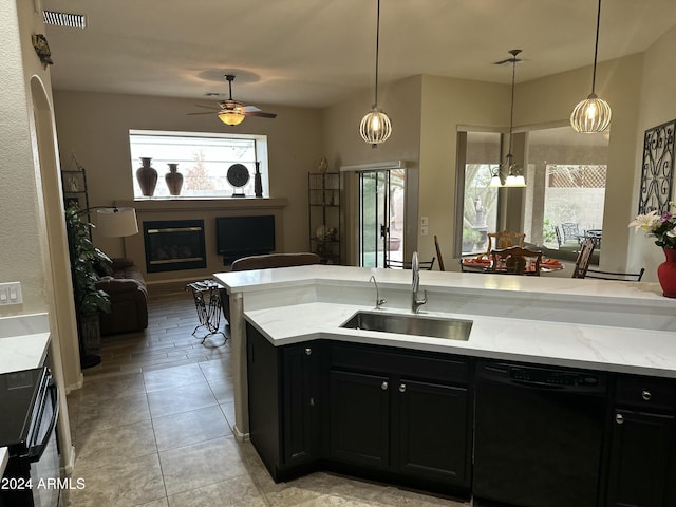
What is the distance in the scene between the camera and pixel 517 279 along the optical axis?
314 centimetres

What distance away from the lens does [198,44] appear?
4621 mm

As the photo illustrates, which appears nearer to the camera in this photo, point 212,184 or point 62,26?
point 62,26

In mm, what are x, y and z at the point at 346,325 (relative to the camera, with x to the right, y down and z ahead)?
(56, 454, 2805)

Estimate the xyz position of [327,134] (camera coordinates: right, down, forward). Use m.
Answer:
(-0.19, -2.27, 8.53)

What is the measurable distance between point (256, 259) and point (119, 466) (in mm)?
2723

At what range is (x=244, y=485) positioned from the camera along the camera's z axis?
2.64 meters

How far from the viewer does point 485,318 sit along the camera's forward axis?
2840 mm

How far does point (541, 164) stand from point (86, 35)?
595cm

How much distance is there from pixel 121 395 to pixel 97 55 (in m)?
3.71

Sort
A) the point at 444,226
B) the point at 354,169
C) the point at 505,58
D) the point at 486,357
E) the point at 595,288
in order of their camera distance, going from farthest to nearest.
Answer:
the point at 354,169 → the point at 444,226 → the point at 505,58 → the point at 595,288 → the point at 486,357

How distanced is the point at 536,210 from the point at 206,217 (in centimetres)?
545

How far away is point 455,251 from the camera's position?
6621 millimetres

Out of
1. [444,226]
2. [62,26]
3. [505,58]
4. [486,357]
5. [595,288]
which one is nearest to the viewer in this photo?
[486,357]

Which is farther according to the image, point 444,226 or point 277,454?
point 444,226

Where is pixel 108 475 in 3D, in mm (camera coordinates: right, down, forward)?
(-1401, 1355, 2725)

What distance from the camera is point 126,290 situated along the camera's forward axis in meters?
5.25

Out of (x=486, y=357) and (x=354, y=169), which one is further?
(x=354, y=169)

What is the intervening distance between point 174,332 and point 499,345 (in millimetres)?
4199

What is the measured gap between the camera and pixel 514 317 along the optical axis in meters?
2.81

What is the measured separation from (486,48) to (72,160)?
612cm

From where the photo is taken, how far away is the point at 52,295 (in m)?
2.77

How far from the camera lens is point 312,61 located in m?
5.32
